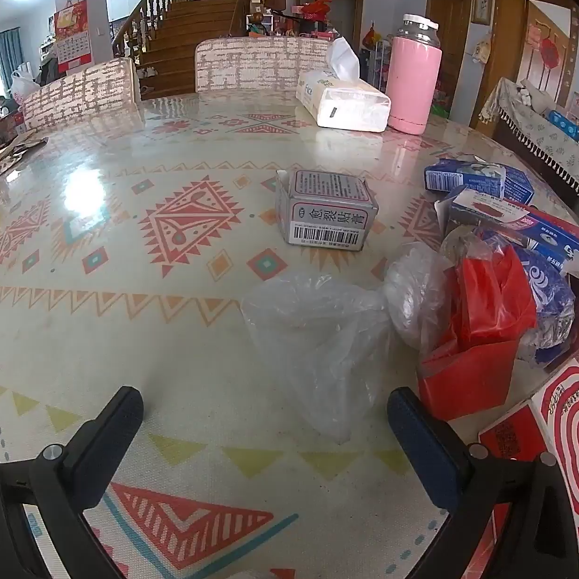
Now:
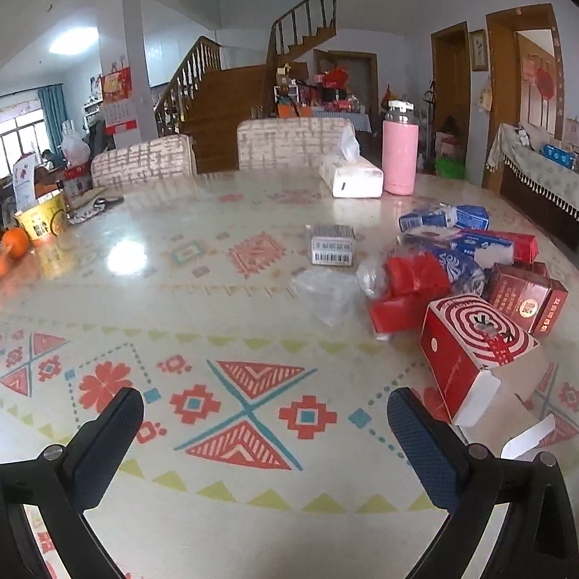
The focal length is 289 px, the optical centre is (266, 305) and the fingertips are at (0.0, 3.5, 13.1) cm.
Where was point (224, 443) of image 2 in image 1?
out of view
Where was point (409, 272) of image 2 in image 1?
[491, 291]
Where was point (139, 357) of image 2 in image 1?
[5, 446]
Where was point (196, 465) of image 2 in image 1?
out of view
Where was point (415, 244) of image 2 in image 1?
[471, 228]
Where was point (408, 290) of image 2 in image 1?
[485, 330]
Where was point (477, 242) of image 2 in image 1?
[558, 242]
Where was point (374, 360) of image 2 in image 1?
[406, 484]
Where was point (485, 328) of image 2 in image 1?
out of view
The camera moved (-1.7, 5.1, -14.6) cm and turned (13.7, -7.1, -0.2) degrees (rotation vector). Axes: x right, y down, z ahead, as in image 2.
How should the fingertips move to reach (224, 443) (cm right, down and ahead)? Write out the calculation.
Same point in image 1: out of view, so can't triangulate
Depth by eye ≈ 16.9 cm
Right of the camera ≈ -2.7 cm
Down from the camera ≈ 8.9 cm
From the fingertips = (right, down, depth) - fingertips = (-2.7, 8.9, 16.9) - (0.0, 3.5, 13.1) = (-2.7, 5.4, 3.8) cm
Between the fingers? no
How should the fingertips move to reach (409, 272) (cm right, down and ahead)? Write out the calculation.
Same point in image 1: (491, 291)
Lens distortion: too large to triangulate
Depth by eye ≈ 22.5 cm
Right of the camera ≈ 12.3 cm
Down from the camera ≈ -2.9 cm
From the fingertips = (right, down, depth) - fingertips = (12.3, -2.9, 22.5) - (0.0, 3.5, 13.1) = (12.3, -6.4, 9.4) cm
Between the fingers? no
